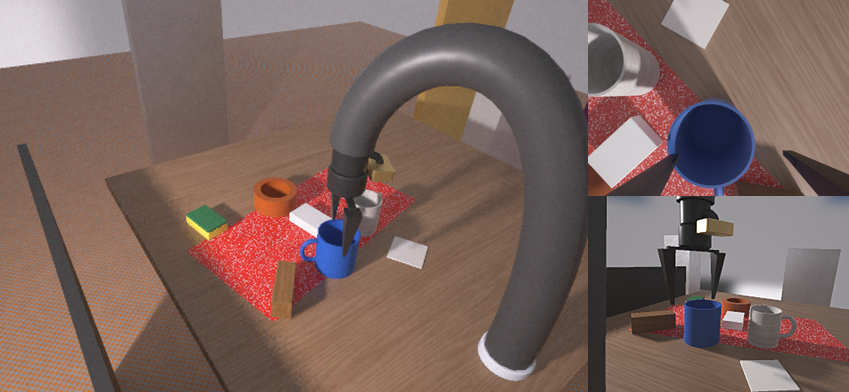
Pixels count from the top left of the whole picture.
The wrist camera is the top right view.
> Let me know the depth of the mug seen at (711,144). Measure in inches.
9.4
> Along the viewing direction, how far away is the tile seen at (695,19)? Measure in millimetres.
233
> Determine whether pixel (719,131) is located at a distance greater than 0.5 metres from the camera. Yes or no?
no
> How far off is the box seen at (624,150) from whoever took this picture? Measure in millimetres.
219
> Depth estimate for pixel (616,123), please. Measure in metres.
0.243
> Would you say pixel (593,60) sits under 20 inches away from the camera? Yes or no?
yes
